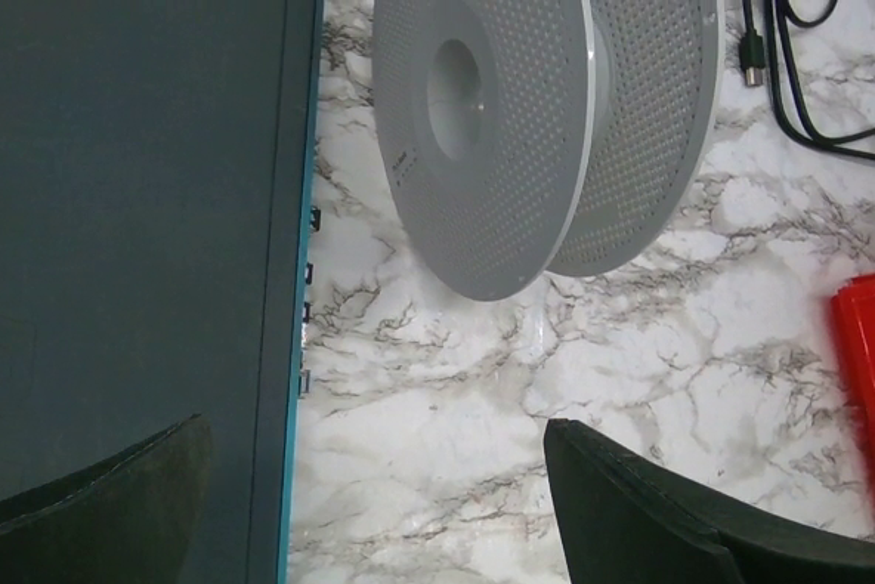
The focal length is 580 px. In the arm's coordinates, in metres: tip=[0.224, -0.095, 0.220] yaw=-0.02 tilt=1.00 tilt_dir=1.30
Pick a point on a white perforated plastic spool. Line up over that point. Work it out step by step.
White perforated plastic spool: at (485, 92)
Spot straight below the gripper: (284, 422)
Gap right in the picture ≈ 0.071 m
Gap up in the picture ≈ 0.143 m
Picture right, in the arm's axes = (cos(yaw), sin(yaw)) = (cos(-0.02), sin(-0.02)) = (1.000, -0.020)
Picture up, in the arm's axes = (-sin(yaw), cos(yaw)) = (0.020, 1.000)
Move = gap right × picture right + gap up × picture up = 0.071 × (1.000, -0.020) + 0.143 × (0.020, 1.000) = (0.074, 0.142) m
Goal = tip + move = (0.224, -0.095) + (0.074, 0.142) = (0.298, 0.047) m
Distance to move = √(0.074² + 0.142²) = 0.160 m
Lined up before the move (within 0.02 m)? 0.160 ≥ 0.02, so no
